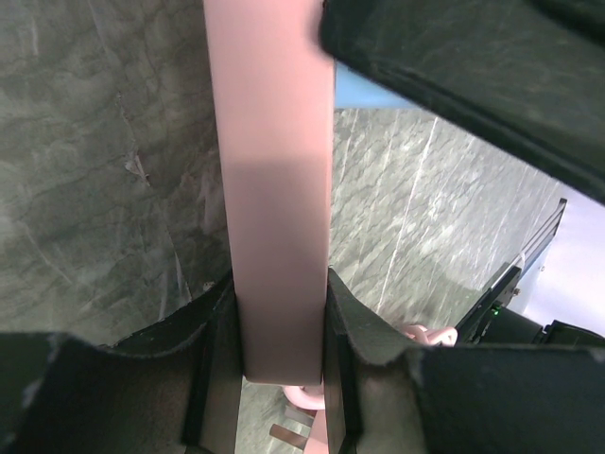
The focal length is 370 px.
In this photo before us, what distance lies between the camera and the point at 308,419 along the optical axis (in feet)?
0.71

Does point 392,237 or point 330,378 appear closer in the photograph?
point 330,378

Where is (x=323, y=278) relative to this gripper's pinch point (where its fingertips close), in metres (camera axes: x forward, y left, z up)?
(-0.046, -0.012, 0.004)

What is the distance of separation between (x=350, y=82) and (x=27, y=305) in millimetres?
103

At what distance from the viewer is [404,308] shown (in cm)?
29.5

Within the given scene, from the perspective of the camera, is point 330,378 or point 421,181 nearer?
point 330,378

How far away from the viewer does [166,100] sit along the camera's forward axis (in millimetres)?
106

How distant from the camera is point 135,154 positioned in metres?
0.11

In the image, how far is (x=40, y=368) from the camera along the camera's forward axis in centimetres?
3.3

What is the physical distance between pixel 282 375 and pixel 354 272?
106mm

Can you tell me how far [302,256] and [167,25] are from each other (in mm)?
72

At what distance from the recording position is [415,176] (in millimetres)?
224

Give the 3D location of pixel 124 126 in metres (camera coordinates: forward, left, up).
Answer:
(0.100, 0.048, 0.028)

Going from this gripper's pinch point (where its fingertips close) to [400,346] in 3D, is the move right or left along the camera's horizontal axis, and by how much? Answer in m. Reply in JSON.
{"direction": "right", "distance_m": 0.026}

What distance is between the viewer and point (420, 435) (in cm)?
3.6

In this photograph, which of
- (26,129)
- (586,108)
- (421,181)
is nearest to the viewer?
(586,108)

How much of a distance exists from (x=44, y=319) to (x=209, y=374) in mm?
62

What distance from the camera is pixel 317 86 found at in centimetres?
7.9

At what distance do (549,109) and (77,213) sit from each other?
113 mm

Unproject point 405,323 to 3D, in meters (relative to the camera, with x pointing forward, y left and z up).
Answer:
(0.308, -0.087, -0.079)

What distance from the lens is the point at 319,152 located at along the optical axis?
0.282ft

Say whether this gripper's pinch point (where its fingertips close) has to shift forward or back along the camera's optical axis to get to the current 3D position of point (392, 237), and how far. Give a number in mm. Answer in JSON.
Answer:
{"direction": "forward", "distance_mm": 85}

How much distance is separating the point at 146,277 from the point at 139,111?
5.4 centimetres

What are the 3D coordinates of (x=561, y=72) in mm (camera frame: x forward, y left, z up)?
(64, -45, 27)

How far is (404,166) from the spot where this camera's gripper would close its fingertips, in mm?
103

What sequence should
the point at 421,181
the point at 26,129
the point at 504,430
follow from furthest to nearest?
the point at 421,181 → the point at 26,129 → the point at 504,430

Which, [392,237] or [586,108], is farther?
[392,237]
